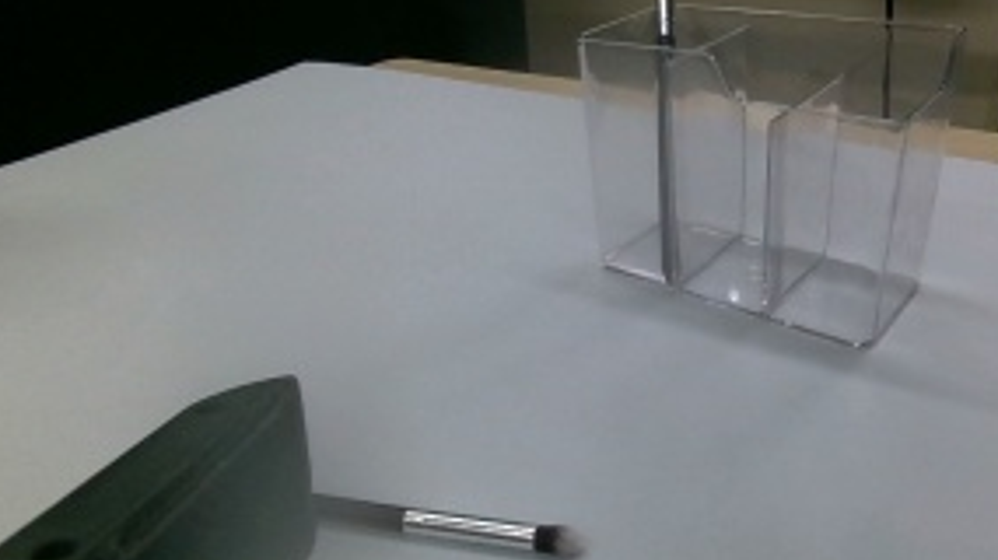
Q: With 12 o'clock as straight ahead, which is closer to the direction of the organizer at x=803, y=222 for a viewer in front of the camera looking back at it: 9 o'clock or 3 o'clock?
A) 9 o'clock
B) 3 o'clock
A: A
Q: If a curtain were drawn across the photo starting from the right edge, would the organizer at x=803, y=222 be hidden before the centre is?
A) no
B) yes
A: B
